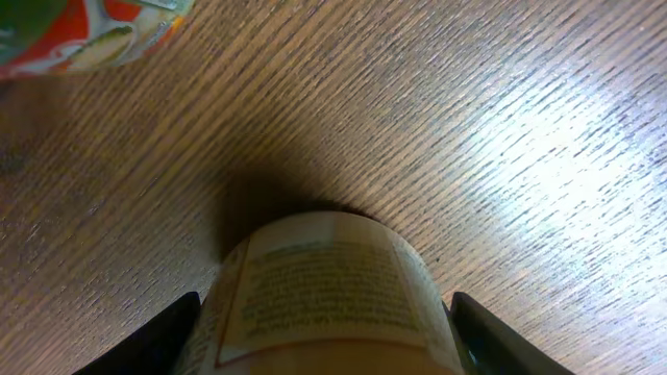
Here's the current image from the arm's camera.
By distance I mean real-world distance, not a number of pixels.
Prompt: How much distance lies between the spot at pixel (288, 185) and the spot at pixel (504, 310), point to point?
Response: 3.4 inches

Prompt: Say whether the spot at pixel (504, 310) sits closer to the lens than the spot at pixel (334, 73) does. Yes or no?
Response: no

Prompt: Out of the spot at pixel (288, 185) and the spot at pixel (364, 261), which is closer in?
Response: the spot at pixel (364, 261)

